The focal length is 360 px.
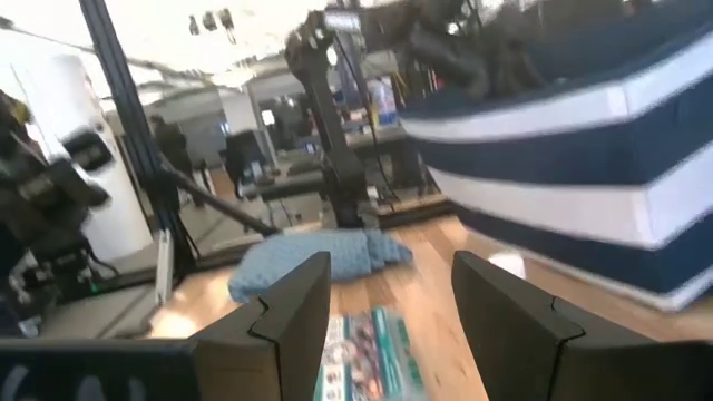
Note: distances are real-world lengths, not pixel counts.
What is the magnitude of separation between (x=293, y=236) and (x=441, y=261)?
0.859 feet

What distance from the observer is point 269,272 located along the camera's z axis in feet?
1.901

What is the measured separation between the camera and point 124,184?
3.563 meters

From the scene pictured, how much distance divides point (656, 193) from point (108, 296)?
91.4 cm

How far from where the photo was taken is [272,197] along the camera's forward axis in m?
1.349

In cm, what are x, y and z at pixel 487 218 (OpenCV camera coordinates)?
(19.7, 2.5, 54.9)

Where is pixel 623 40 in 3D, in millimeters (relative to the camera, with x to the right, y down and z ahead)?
(358, -218, 483)

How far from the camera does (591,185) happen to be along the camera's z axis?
13.54 inches

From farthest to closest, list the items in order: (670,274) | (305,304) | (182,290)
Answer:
(182,290) > (670,274) > (305,304)

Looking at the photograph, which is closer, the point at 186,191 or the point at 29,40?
the point at 186,191

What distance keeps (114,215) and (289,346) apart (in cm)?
422.8

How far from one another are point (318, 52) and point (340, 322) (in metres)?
0.523

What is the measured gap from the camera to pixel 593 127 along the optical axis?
30.4 centimetres

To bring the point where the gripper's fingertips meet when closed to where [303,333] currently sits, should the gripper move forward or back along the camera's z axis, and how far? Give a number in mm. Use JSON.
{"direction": "back", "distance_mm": 36}

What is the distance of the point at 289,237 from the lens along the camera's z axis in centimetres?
65.2

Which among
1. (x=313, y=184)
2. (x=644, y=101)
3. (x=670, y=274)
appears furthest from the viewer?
(x=313, y=184)

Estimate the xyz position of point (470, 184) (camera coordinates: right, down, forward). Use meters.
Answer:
(0.163, -0.026, 0.520)

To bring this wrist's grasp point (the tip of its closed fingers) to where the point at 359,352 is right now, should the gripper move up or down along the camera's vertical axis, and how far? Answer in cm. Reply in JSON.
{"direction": "down", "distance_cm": 12.2}

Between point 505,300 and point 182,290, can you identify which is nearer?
point 505,300

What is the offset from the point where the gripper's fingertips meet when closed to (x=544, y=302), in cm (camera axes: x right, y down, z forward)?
(2.6, 0.1, -3.8)

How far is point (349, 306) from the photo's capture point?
510 millimetres

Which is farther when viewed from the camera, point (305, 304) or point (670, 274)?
point (670, 274)

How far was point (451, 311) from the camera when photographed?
45.0 centimetres

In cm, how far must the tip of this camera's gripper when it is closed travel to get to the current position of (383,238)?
50.5

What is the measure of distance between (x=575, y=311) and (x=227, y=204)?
78.0 cm

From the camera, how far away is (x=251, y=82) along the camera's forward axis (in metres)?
3.565

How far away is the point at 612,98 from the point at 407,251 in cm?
37.6
